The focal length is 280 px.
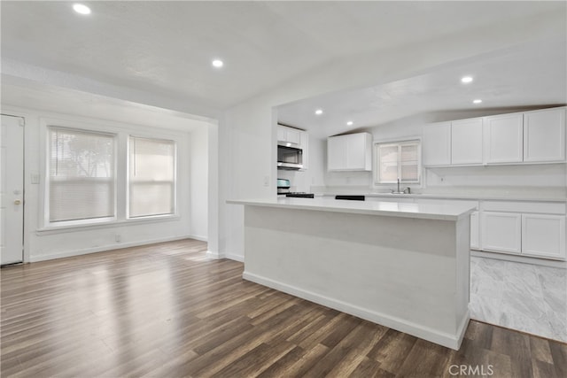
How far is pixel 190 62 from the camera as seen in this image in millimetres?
2885

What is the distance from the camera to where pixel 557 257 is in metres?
3.63

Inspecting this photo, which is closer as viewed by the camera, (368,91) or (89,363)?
(89,363)

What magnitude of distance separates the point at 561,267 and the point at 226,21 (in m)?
4.97

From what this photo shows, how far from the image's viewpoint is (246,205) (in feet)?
10.5

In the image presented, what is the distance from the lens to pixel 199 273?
11.2 feet

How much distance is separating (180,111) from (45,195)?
243cm

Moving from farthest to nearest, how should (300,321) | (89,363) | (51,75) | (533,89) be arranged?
1. (533,89)
2. (51,75)
3. (300,321)
4. (89,363)

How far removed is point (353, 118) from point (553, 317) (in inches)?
150

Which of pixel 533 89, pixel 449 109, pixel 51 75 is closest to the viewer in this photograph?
pixel 51 75

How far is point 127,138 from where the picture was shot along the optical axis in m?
4.87

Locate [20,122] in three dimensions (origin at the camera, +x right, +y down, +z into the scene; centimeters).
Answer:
(-361, -91, 384)

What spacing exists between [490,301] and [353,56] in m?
2.71

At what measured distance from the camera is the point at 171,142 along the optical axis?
554 cm

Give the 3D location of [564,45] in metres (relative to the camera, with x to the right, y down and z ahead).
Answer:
(2.51, -1.28, 2.49)

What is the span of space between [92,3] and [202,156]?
360 cm

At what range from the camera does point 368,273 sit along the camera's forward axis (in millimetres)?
2252

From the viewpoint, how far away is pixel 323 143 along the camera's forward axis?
6543 millimetres

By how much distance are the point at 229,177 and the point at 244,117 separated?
2.99 feet

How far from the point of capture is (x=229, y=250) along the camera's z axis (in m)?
4.20

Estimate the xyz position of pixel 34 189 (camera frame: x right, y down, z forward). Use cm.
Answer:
(-353, 0, 397)

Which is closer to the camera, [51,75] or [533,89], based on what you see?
[51,75]

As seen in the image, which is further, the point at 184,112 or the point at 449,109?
the point at 449,109
